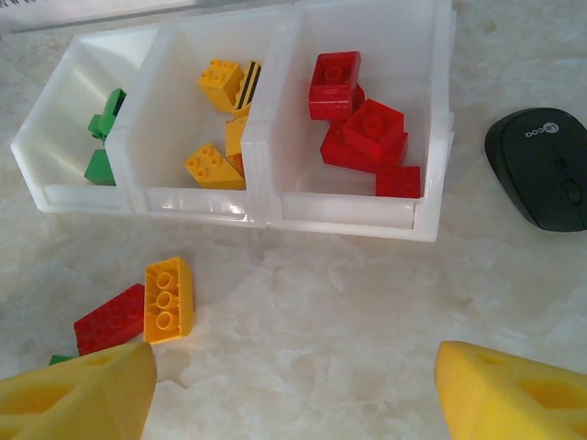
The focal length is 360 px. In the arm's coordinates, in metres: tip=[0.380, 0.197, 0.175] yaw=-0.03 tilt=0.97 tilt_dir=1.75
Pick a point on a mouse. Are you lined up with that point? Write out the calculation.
Mouse: at (541, 169)
Going straight down, the gripper lands at: (368, 390)
Error right in the picture ≈ 0.129 m
Error up in the picture ≈ 0.128 m
Picture right, in the arm's axes = (cos(yaw), sin(yaw)) = (cos(-0.03), sin(-0.03)) = (1.000, -0.030)
Picture up, in the arm's axes = (-sin(yaw), cos(yaw)) = (0.030, 1.000)
Move = error right · picture right + error up · picture up = 0.129 · (1.000, -0.030) + 0.128 · (0.030, 1.000) = (0.133, 0.124) m
Target = tip + move = (0.380, 0.197) + (0.133, 0.124) = (0.513, 0.321) m
Distance to move = √(0.133² + 0.124²) = 0.182 m
Lined up (within 0.02 m)? 0.182 ≥ 0.02, so no
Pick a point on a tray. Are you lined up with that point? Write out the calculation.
Tray: at (267, 209)
Going straight down, the gripper lands at: (368, 390)
Error right in the picture ≈ -0.056 m
Error up in the picture ≈ 0.119 m
Picture right, in the arm's axes = (cos(yaw), sin(yaw)) = (cos(-0.03), sin(-0.03)) = (1.000, -0.030)
Picture up, in the arm's axes = (-sin(yaw), cos(yaw)) = (0.030, 1.000)
Move = error right · picture right + error up · picture up = -0.056 · (1.000, -0.030) + 0.119 · (0.030, 1.000) = (-0.052, 0.121) m
Target = tip + move = (0.380, 0.197) + (-0.052, 0.121) = (0.328, 0.318) m
Distance to move = √((-0.052)² + 0.121²) = 0.132 m
Lined up (within 0.02 m)? 0.132 ≥ 0.02, so no
